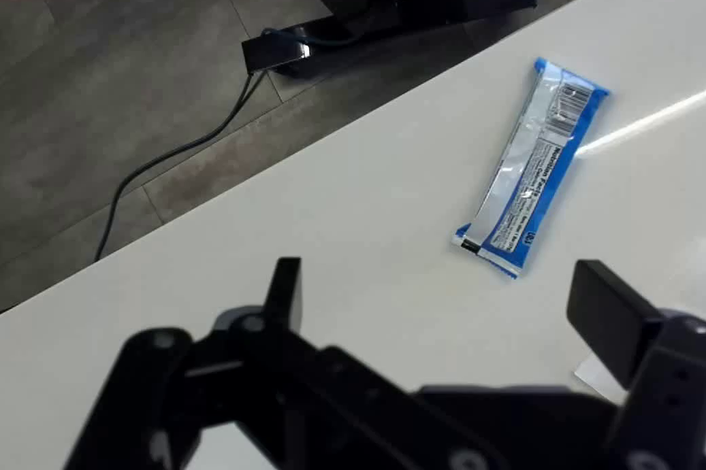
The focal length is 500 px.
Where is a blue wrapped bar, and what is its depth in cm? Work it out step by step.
Pixel: (527, 171)
Opposite edges: (484, 258), (574, 74)
Apparent span = √((574 − 484)² + (258 − 74)²) = 205 px
Actual span ≈ 14.1 cm
Depth = focal length × actual span / apparent span = 500 × 14.1 / 205 = 34.4 cm
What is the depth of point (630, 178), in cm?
34.2
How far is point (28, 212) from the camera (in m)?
1.728
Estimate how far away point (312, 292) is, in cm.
41.1
